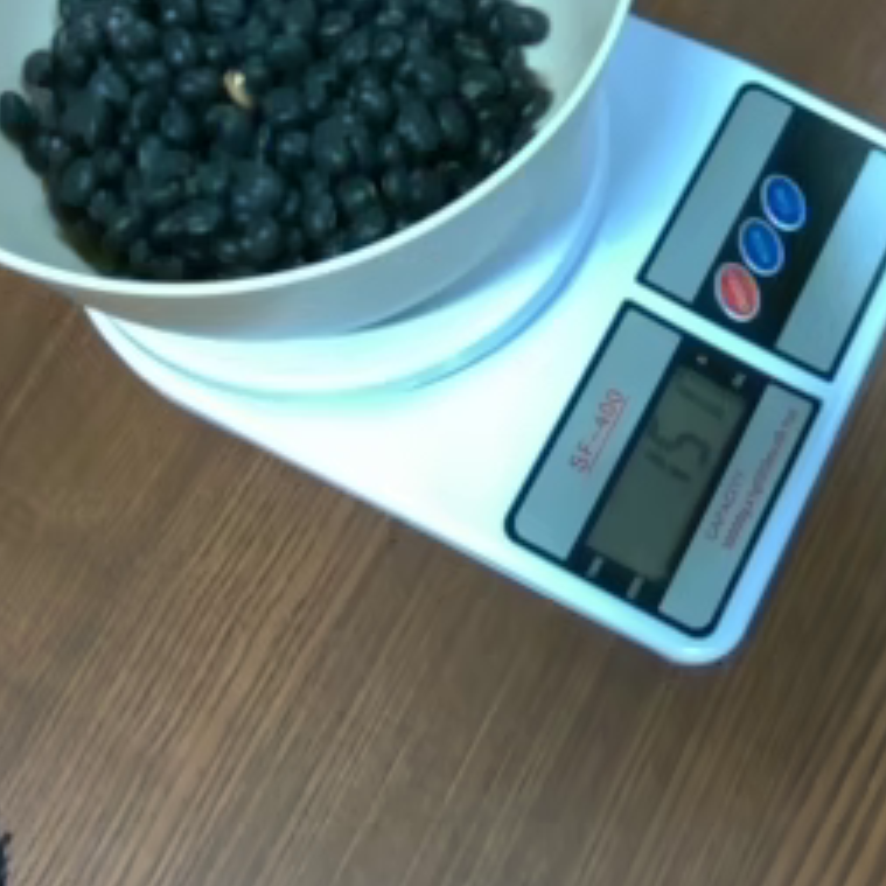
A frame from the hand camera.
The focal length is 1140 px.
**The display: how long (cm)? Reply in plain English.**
Around 5.1 cm, longest side.

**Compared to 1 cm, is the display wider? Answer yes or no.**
Yes

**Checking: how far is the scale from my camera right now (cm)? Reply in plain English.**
27.9 cm or so.

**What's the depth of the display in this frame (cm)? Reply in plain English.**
It's about 27.4 cm away.

